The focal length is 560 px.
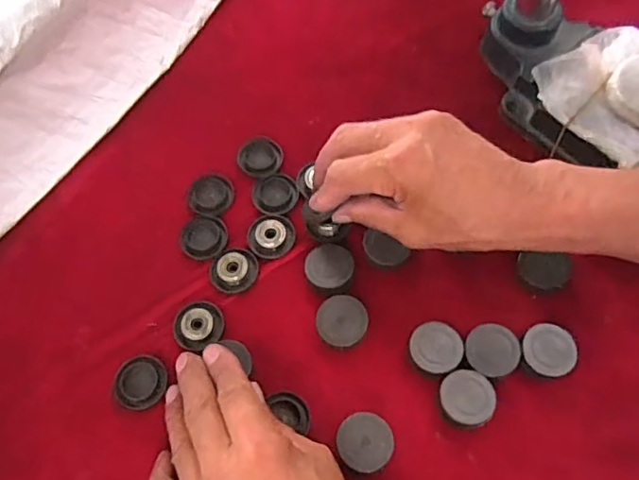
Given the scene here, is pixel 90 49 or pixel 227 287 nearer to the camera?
pixel 227 287

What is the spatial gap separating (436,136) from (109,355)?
9.85 inches

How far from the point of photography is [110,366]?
365mm

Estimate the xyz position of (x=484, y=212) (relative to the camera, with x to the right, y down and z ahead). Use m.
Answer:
(0.091, -0.015, 0.308)

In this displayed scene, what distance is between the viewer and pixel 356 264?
38.2cm

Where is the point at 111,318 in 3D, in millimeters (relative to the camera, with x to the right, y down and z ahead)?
(-141, 53, 379)

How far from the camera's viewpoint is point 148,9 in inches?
18.46

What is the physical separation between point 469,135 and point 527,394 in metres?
0.16

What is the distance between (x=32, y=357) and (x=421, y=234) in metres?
0.26

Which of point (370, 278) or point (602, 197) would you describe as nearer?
point (602, 197)

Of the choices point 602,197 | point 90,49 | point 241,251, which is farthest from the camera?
point 90,49

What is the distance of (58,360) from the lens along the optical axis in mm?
367

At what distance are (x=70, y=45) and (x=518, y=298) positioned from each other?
0.40 m

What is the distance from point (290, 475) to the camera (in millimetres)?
271

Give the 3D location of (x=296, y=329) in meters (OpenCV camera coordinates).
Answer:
(-0.015, 0.059, 0.368)

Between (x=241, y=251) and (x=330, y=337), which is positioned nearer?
(x=330, y=337)

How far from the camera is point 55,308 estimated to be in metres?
0.38

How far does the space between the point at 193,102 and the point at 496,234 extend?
0.26 m

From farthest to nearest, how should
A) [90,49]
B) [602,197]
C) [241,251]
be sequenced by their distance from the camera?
1. [90,49]
2. [241,251]
3. [602,197]

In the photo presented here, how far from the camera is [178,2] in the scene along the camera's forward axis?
47.3 cm

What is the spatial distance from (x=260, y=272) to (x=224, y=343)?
5.7 centimetres

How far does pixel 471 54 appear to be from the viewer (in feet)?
1.50

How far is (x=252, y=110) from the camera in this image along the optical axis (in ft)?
1.44
